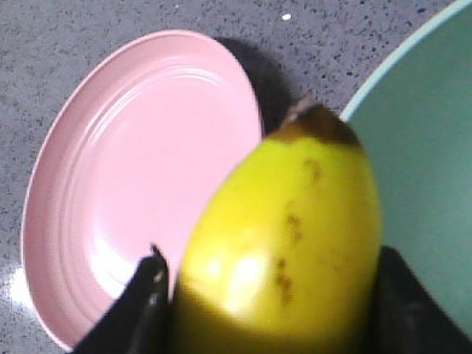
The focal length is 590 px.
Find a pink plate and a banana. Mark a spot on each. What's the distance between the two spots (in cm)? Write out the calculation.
Pink plate: at (159, 122), depth ≈ 38.3 cm
Banana: at (275, 284), depth ≈ 8.8 cm
Offset in the image plane ≈ 6.6 cm
Depth offset = 38.3 − 8.8 = 29.5 cm
Total distance = √(offset in the image plane² + depth offset²) = √(6.6² + 29.5²) = 30.2 cm
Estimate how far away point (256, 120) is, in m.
0.31
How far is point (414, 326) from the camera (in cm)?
8.3
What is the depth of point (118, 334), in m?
0.09
